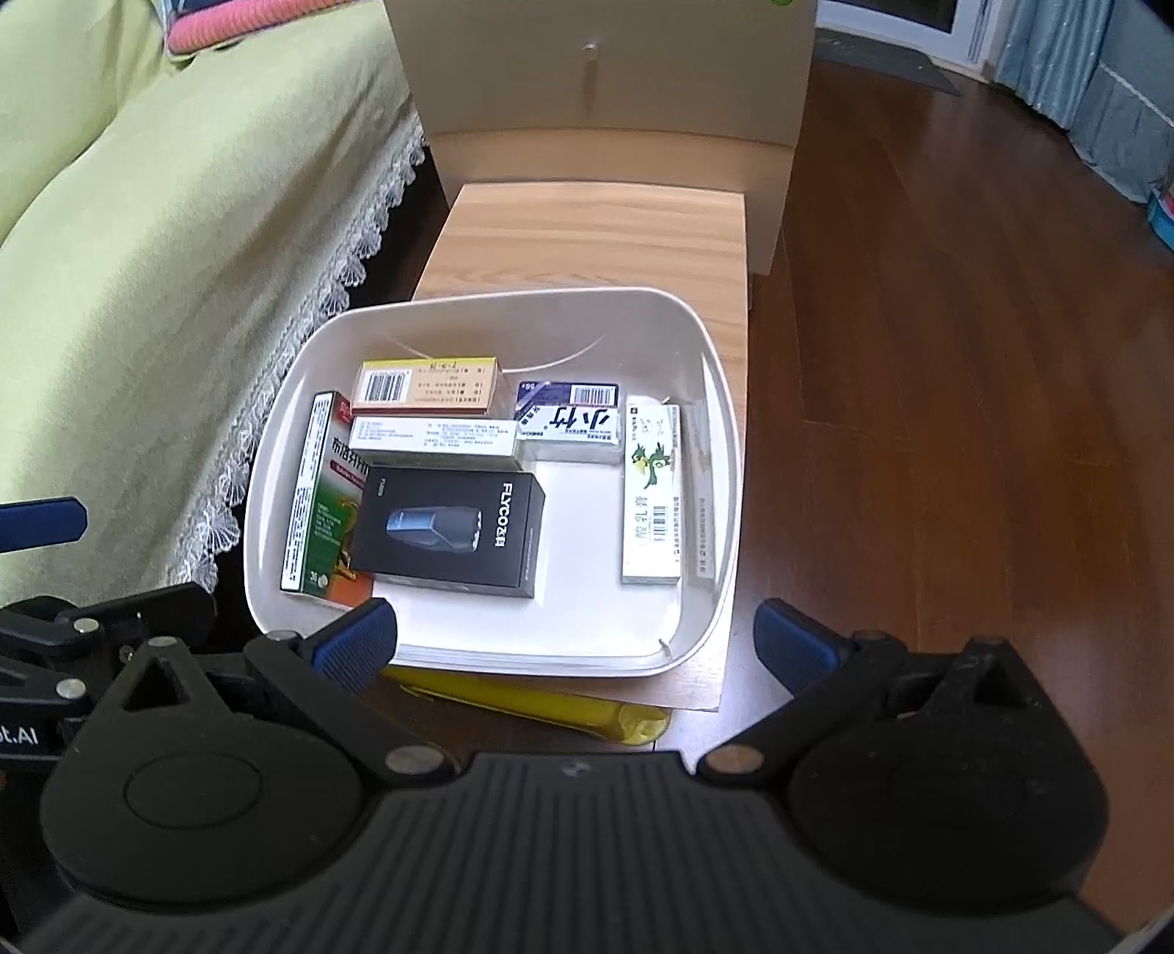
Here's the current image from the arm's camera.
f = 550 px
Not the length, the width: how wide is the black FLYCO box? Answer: 82 millimetres
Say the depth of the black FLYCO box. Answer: 368 millimetres
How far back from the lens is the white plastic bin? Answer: 376 millimetres
